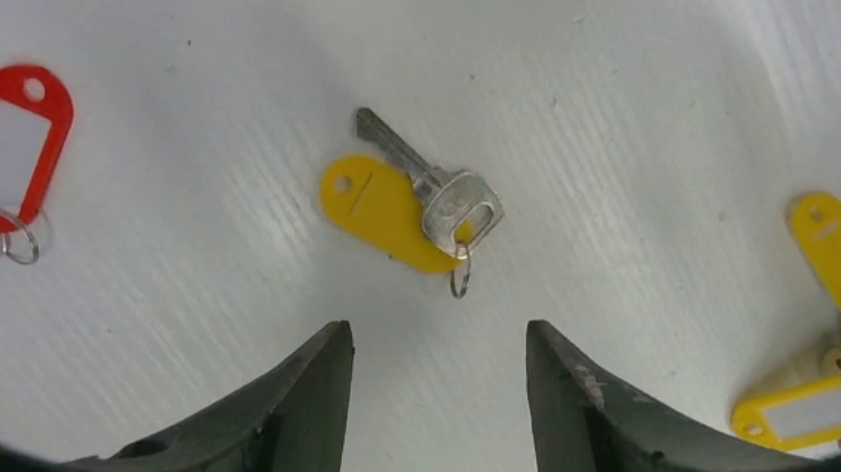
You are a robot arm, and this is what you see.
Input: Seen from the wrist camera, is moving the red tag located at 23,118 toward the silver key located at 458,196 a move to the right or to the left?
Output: right
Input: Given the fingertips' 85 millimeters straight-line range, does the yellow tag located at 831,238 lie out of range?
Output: Yes
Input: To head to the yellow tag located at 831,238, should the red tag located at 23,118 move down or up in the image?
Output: down
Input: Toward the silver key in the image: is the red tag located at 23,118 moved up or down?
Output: down
